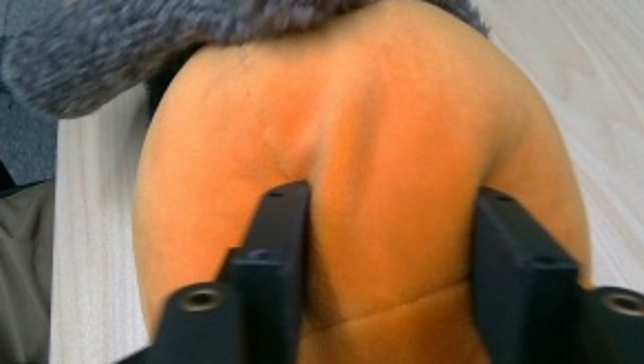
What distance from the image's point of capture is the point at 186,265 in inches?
3.87

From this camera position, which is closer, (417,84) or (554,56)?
(417,84)

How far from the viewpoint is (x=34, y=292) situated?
0.277 m

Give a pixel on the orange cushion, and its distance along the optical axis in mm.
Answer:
(389,106), 93 mm

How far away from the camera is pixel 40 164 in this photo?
1069mm

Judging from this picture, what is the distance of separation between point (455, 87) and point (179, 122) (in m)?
0.060

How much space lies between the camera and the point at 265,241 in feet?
0.248

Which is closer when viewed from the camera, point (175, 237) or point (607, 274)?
point (175, 237)

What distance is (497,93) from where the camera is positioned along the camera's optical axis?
0.102 meters

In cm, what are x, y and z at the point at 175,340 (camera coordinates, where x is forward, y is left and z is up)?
(5.8, 1.8, -1.9)

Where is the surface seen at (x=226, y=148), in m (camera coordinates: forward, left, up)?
(0.100, 0.020, 0.007)

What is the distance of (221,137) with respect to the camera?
100 millimetres

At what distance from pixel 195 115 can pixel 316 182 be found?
3.3 centimetres

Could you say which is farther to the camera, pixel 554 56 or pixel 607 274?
pixel 554 56

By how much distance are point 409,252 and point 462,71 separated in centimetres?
3.9

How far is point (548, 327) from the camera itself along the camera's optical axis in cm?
7.0

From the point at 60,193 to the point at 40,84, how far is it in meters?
0.070

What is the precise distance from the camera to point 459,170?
0.300 ft
